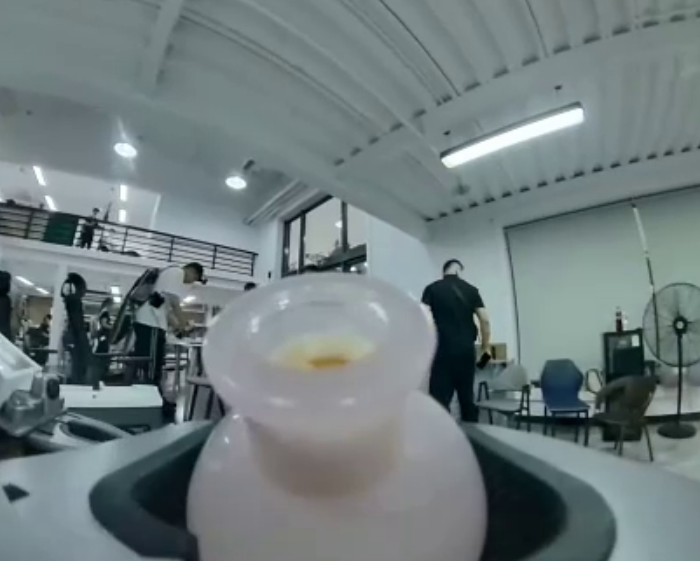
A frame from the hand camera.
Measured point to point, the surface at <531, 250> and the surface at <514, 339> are 1.2 metres apart.
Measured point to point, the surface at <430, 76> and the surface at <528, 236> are 2.5 metres apart.
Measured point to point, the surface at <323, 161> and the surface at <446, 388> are 2.4 metres apart.
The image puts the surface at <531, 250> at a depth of 3.1 metres.
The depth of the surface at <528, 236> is 3.1 metres.
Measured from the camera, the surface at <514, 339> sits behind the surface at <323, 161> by 0.4 metres.
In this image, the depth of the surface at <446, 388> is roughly 2.0 metres.
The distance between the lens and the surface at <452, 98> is 1.8 metres.
